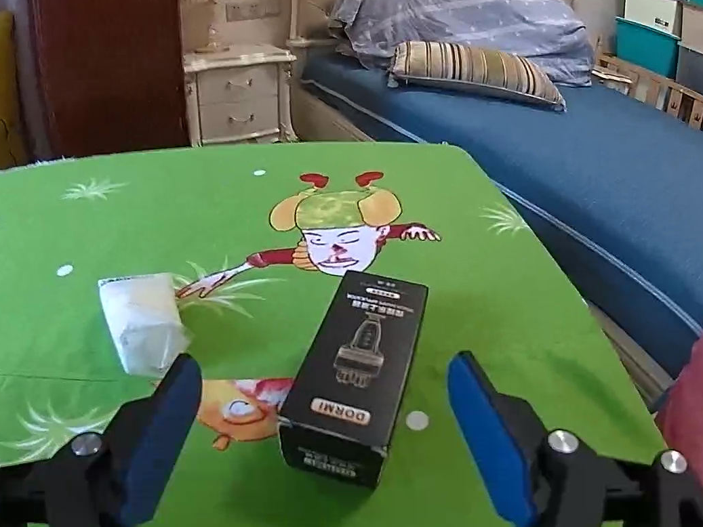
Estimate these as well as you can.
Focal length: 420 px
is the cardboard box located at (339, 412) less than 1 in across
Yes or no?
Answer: No.
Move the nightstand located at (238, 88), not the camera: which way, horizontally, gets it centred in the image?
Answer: Right.
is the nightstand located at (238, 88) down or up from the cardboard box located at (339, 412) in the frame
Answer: Up.
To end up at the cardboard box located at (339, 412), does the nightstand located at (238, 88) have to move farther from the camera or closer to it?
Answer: Closer.
